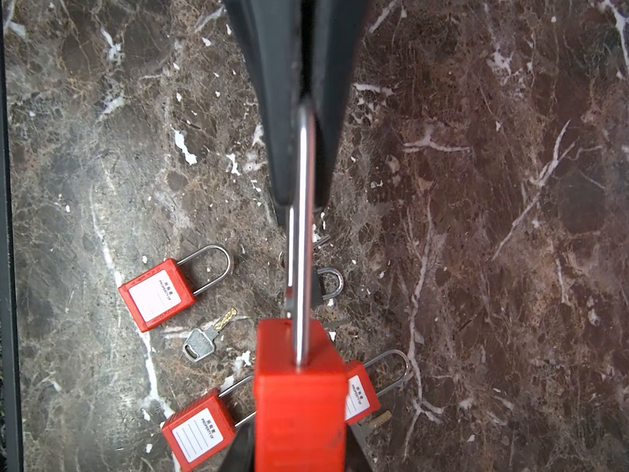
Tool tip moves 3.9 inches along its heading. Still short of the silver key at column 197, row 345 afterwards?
Yes.
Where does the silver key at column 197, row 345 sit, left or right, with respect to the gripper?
The silver key at column 197, row 345? left.
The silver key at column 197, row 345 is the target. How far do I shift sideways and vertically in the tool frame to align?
Move 3.0 inches left and 3.4 inches down.
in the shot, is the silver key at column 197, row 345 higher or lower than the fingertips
In the shot, the silver key at column 197, row 345 appears higher than the fingertips.
